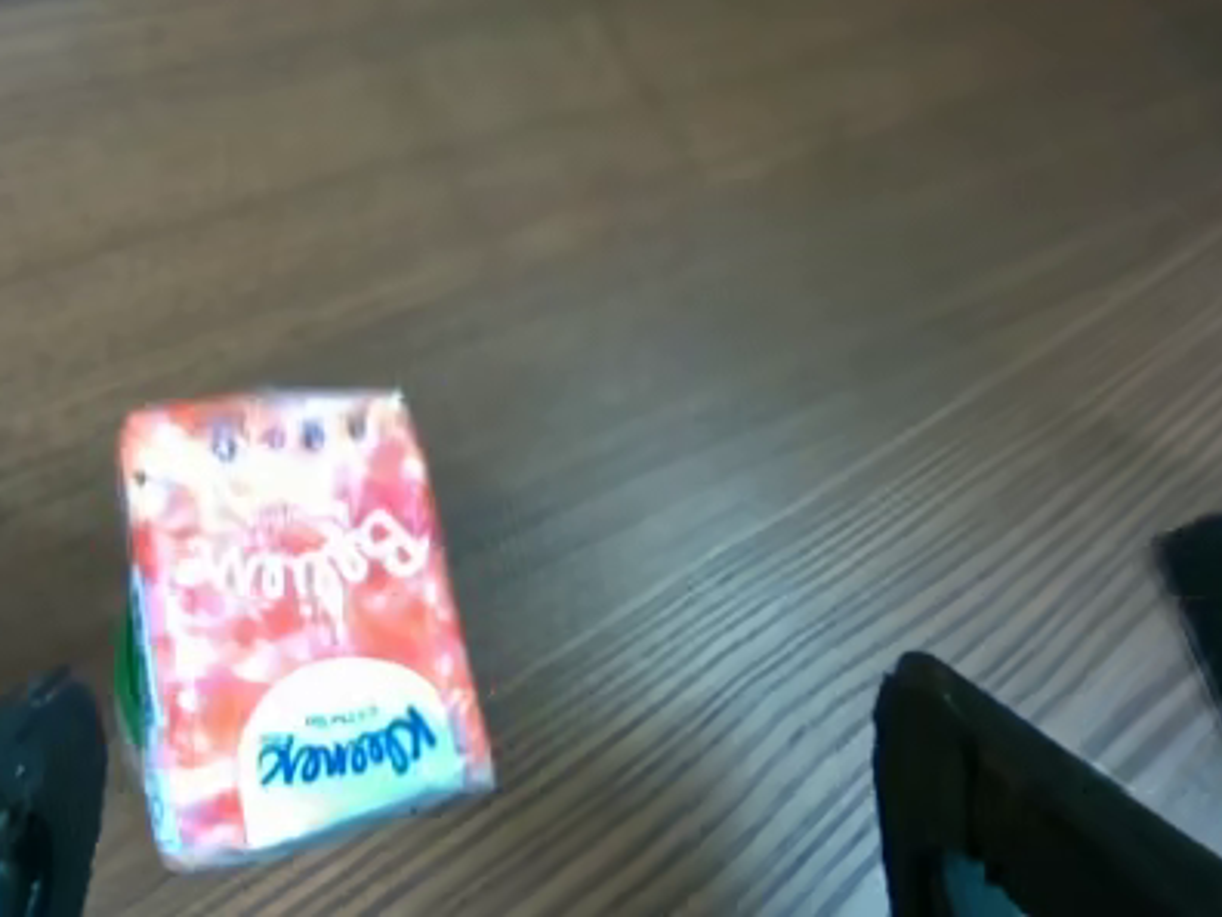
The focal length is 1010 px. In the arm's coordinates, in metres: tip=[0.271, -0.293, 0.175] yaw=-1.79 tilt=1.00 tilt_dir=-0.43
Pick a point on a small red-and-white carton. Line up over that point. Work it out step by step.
Small red-and-white carton: at (300, 637)
Going straight down, the gripper lands at: (333, 801)
Gap right in the picture ~ -0.008 m
Gap up in the picture ~ 0.025 m
Picture right, in the arm's axes = (cos(yaw), sin(yaw)) = (cos(-1.79), sin(-1.79)) = (-0.217, -0.976)
Picture up, in the arm's axes = (-sin(yaw), cos(yaw)) = (0.976, -0.217)
Move = gap right * picture right + gap up * picture up = -0.008 * (-0.217, -0.976) + 0.025 * (0.976, -0.217) = (0.026, 0.002) m
New position = tip + move = (0.271, -0.293) + (0.026, 0.002) = (0.297, -0.291) m
Length of the move = sqrt(0.026**2 + 0.002**2) = 0.026 m
Lined up before moving (within 0.02 m)? 0.026 >= 0.02, so no
